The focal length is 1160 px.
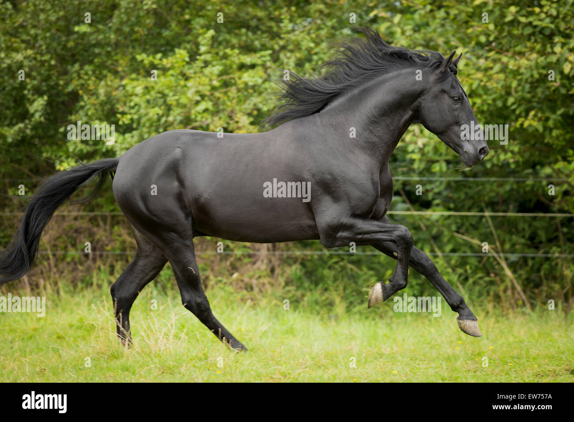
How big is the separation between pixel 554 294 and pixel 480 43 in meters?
3.70

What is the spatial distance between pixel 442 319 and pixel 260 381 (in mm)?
5852

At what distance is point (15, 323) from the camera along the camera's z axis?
42.5 feet

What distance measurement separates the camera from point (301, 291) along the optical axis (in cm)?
1647

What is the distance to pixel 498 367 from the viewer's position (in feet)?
30.6

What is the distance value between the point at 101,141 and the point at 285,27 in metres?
3.05

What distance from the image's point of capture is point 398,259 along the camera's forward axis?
8.50m

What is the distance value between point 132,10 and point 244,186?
8.29 metres

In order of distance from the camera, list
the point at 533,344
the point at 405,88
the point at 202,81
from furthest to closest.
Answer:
the point at 202,81 → the point at 533,344 → the point at 405,88

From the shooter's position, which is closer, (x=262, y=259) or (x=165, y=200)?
(x=165, y=200)

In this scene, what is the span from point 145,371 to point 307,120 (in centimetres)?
226

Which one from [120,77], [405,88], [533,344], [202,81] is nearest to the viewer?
[405,88]

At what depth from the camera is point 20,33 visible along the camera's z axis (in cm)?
1662

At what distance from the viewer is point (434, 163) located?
15719 mm

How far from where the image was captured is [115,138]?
49.5 feet

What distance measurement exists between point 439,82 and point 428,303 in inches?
294

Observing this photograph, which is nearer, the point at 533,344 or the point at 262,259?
the point at 533,344

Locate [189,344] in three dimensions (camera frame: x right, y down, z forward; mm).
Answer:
(-880, 1212, 10484)

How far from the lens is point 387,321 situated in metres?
14.6

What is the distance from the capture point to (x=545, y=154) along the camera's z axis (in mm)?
15453

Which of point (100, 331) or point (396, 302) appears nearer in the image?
point (100, 331)

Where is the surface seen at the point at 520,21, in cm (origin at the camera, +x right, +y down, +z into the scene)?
(275, -222, 1362)

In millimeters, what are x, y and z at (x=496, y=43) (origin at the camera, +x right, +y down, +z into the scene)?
(2570, -2050, 14219)
